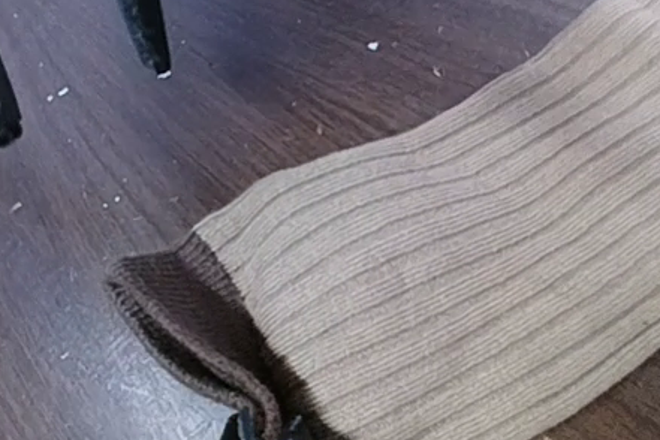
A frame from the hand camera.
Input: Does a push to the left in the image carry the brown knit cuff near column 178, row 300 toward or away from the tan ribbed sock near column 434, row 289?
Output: away from
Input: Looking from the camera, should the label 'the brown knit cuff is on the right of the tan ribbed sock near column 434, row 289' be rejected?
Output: yes
